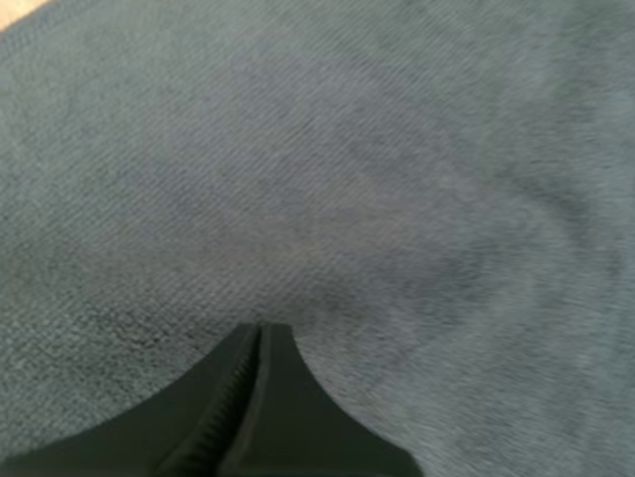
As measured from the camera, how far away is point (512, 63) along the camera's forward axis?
0.189 metres

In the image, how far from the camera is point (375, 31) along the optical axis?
0.181 metres

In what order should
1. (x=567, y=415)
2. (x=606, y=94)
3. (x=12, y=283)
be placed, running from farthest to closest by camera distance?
1. (x=606, y=94)
2. (x=567, y=415)
3. (x=12, y=283)

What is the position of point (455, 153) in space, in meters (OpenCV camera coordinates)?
(0.054, -0.033, 0.176)

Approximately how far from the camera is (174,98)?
0.154 meters

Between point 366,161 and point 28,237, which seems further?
point 366,161

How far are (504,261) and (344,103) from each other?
0.278ft

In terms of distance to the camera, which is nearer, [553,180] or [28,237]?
[28,237]

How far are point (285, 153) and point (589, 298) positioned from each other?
0.128 meters

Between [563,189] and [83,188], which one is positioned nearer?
[83,188]

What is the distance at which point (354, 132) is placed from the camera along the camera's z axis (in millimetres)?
167

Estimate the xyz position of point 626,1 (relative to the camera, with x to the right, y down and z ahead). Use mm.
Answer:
(143, -109, 206)

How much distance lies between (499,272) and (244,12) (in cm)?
13.8

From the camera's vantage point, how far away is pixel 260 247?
150 mm

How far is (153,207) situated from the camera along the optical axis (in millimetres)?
147

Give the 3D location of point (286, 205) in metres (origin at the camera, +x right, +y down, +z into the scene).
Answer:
(-0.011, -0.011, 0.154)

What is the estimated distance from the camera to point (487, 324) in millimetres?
162

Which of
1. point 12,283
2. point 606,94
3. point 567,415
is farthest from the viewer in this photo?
point 606,94

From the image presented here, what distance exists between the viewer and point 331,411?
0.073 m

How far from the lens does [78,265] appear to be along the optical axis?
0.460 feet

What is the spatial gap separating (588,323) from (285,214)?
121 mm

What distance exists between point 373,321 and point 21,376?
0.359ft
